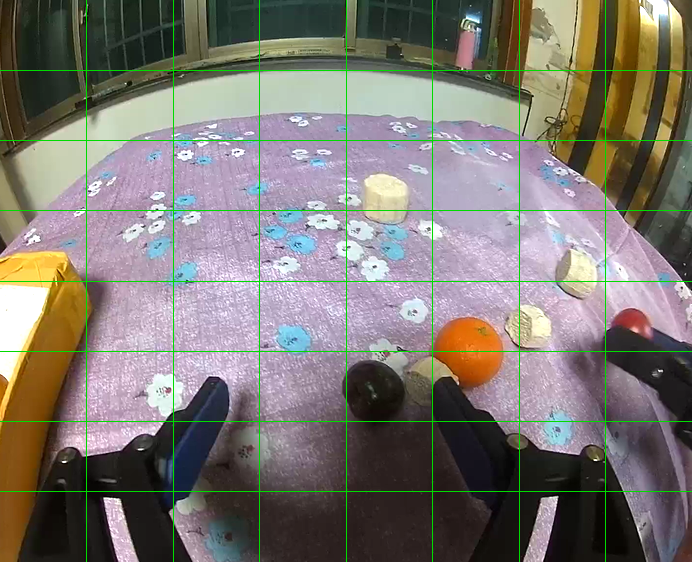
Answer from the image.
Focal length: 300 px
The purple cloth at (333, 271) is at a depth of 18.7 cm.
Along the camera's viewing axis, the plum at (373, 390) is 11.4 cm out.
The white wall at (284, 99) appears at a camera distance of 96.3 cm.
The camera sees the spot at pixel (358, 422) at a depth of 12.0 cm.
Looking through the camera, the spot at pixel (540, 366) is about 14.2 cm away.
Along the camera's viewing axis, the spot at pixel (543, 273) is 19.7 cm out.
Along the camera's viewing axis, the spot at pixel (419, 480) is 10.1 cm out.
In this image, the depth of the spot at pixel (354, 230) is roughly 22.2 cm.
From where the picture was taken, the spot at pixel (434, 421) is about 12.1 cm away.
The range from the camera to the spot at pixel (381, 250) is 20.5 cm.
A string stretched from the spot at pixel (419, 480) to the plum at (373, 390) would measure 4.5 cm.
